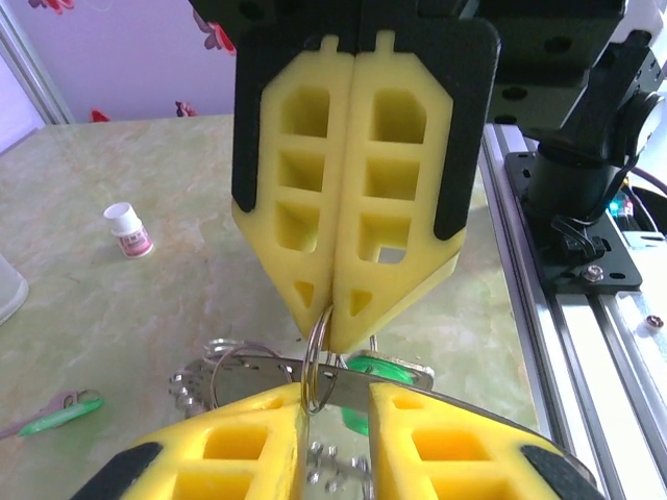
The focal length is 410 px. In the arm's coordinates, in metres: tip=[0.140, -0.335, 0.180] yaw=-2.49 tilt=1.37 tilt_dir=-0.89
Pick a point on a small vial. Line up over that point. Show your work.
Small vial: pixel (128, 229)
Where the gripper would land: (338, 377)
Error right in the image ≈ -0.220 m
Error up in the image ≈ 0.248 m
Image right, in the arm's axes = (cos(yaw), sin(yaw)) = (cos(-2.49), sin(-2.49)) = (-0.795, -0.606)
Image up, in the arm's axes = (-sin(yaw), cos(yaw)) = (0.606, -0.795)
Move = error right * image right + error up * image up = -0.220 * (-0.795, -0.606) + 0.248 * (0.606, -0.795) = (0.325, -0.064) m
Goal = tip + move = (0.140, -0.335) + (0.325, -0.064) = (0.465, -0.399) m
Distance to move = sqrt(0.325^2 + (-0.064)^2) = 0.331 m
Lined up already (within 0.02 m)? 0.331 >= 0.02, so no
